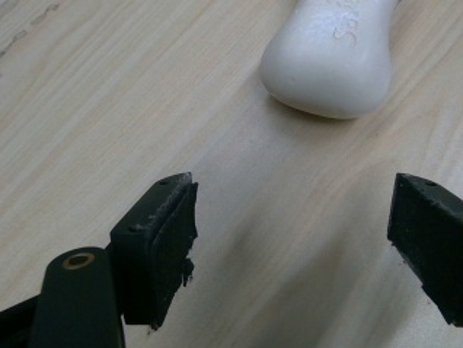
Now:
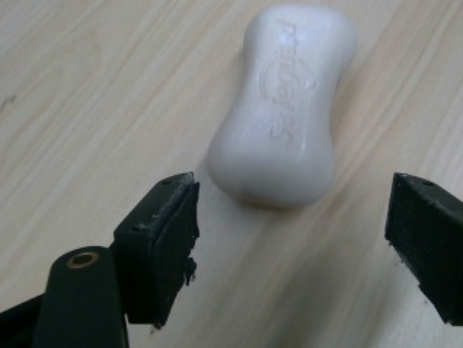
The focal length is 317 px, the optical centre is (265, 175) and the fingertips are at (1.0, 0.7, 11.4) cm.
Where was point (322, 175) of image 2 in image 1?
[379, 85]
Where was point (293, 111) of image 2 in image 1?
[357, 15]
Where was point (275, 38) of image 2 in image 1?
out of view
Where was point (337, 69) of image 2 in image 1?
out of view
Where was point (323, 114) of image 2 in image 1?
[386, 23]
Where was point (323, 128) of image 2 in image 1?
[385, 38]
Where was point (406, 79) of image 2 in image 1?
out of view
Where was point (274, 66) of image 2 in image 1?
out of view
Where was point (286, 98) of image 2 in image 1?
[351, 3]
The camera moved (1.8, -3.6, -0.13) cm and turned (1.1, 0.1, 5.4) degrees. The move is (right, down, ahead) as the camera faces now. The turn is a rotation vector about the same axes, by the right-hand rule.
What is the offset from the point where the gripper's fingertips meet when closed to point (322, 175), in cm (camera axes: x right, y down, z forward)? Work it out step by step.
Same point in image 1: (379, 85)
Lens distortion: small
Without the rotation = (379, 85) rotated by (-1.1, -0.1, -5.4) degrees = (369, 81)
Disparity in y = 81 - 175 = -94 px
Pixels from centre = 81 - 175 = -94 px
Depth = (focal length * move down - pixels from centre * move ahead) / disparity = (317 * (-3.6) - (-94) * (-0.13)) / (-94) = (-1141.2 - 12.22) / (-94) = -1153.42 / (-94) = 12.3 cm
Right of the camera = (x - centre x) * depth / focal length = (322 - 265) * 12.3 / 317 = 2.2 cm
Down from the camera = (y - centre y) * depth / focal length = (175 - 175) * 12.3 / 317 = 0.0 cm
Offset = (right, down, depth) - fingertips = (2.2, 0.0, 12.3) - (1.0, 0.7, 11.4) = (1.2, -0.7, 0.9) cm
If I closed now, would that point be between the fingertips? maybe
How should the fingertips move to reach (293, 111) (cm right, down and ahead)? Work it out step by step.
Same point in image 1: (357, 15)
Lens distortion: small
Without the rotation = (357, 15) rotated by (-1.1, -0.1, -5.4) degrees = (340, 15)
Disparity in y = 15 - 111 = -96 px
Pixels from centre = 15 - 175 = -160 px
Depth = (focal length * move down - pixels from centre * move ahead) / disparity = (317 * (-3.6) - (-160) * (-0.13)) / (-96) = (-1141.2 - 20.8) / (-96) = -1162 / (-96) = 12.1 cm
Right of the camera = (x - centre x) * depth / focal length = (293 - 265) * 12.1 / 317 = 1.1 cm
Down from the camera = (y - centre y) * depth / focal length = (111 - 175) * 12.1 / 317 = -2.4 cm
Offset = (right, down, depth) - fingertips = (1.1, -2.4, 12.1) - (1.0, 0.7, 11.4) = (0.1, -3.1, 0.7) cm
If I closed now, would that point be between the fingertips? no
